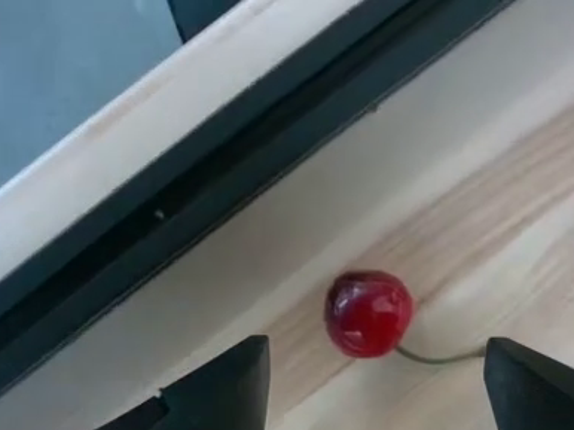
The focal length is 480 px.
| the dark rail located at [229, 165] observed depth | 4.5 inches. |
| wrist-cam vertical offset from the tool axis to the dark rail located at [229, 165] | 1.6 inches up. |
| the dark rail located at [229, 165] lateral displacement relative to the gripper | 1.4 inches left. |
